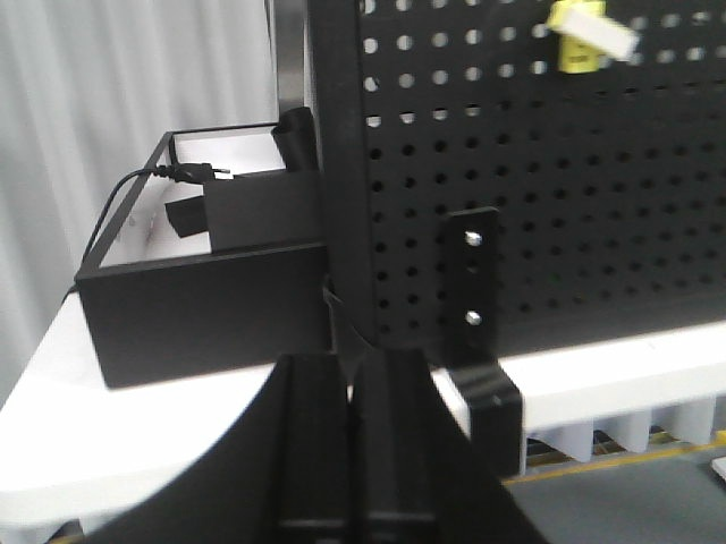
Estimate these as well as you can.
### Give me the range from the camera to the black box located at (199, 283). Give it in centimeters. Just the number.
30.3

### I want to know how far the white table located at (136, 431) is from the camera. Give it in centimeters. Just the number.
28.9

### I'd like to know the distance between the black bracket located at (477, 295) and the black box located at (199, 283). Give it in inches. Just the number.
5.9

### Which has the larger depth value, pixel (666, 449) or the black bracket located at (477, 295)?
pixel (666, 449)

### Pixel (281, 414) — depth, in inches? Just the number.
3.5

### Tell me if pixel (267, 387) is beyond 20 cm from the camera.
no

